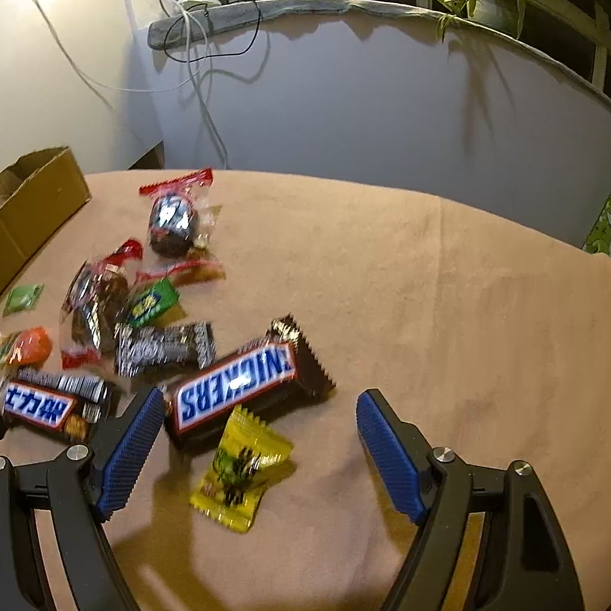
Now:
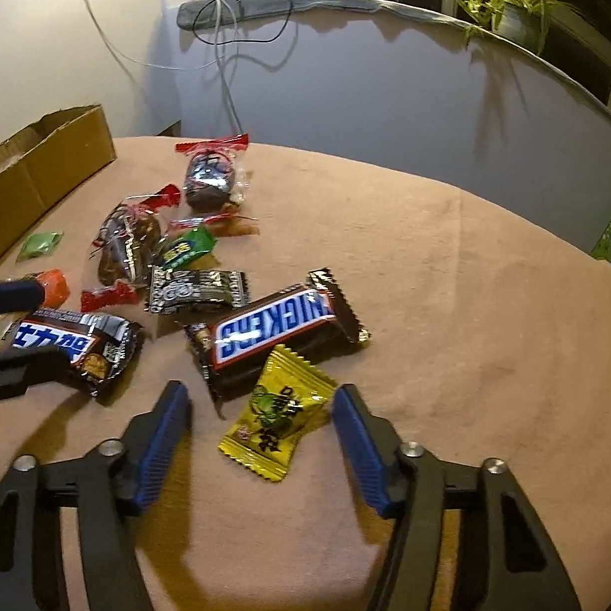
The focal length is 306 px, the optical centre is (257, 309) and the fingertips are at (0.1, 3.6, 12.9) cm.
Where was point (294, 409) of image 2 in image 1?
[253, 469]
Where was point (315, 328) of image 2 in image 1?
[272, 388]
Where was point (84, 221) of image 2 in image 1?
[61, 273]
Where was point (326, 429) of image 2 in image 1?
[290, 482]
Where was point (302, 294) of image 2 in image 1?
[260, 352]
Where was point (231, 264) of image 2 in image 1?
[198, 315]
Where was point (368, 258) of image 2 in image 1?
[338, 295]
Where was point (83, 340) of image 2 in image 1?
[62, 403]
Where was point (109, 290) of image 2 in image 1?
[82, 352]
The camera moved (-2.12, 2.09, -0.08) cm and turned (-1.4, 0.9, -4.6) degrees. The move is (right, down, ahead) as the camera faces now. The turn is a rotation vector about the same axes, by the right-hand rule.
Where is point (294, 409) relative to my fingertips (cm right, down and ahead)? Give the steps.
Match in image 1: (253, 469)
Lens distortion: large, but it has little effect on this depth
With the camera's turn undone = (253, 469) rotated by (1.4, -0.9, 4.6) degrees = (236, 459)
Disparity in x = 236 − 294 = -58 px
Pixels from centre = 236 − 257 = -21 px
Depth = (focal length × move right − pixels from centre × move ahead) / disparity = (306 × (-2.12) − (-21) × (-0.08)) / (-58) = (-648.72 − 1.68) / (-58) = -650.4 / (-58) = 11.2 cm
Right of the camera = (x − centre x) × depth / focal length = (294 − 257) × 11.2 / 306 = 1.4 cm
Down from the camera = (y − centre y) × depth / focal length = (409 − 309) × 11.2 / 306 = 3.7 cm
From the fingertips = (right, down, depth) − fingertips = (1.4, 3.7, 11.2) − (0.1, 3.6, 12.9) = (1.3, 0.1, -1.7) cm
Would the fingertips close on that exact spot? yes
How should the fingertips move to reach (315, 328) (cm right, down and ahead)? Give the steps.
Match in image 1: (272, 388)
Lens distortion: small
With the camera's turn undone = (272, 388) rotated by (1.4, -0.9, 4.6) degrees = (261, 381)
Disparity in x = 261 − 315 = -54 px
Pixels from centre = 261 − 257 = 4 px
Depth = (focal length × move right − pixels from centre × move ahead) / disparity = (306 × (-2.12) − 4 × (-0.08)) / (-54) = (-648.72 − (-0.32)) / (-54) = -648.4 / (-54) = 12.0 cm
Right of the camera = (x − centre x) × depth / focal length = (315 − 257) × 12.0 / 306 = 2.3 cm
Down from the camera = (y − centre y) × depth / focal length = (328 − 309) × 12.0 / 306 = 0.7 cm
From the fingertips = (right, down, depth) − fingertips = (2.3, 0.7, 12.0) − (0.1, 3.6, 12.9) = (2.2, -2.9, -0.9) cm
Would the fingertips close on that exact spot? no
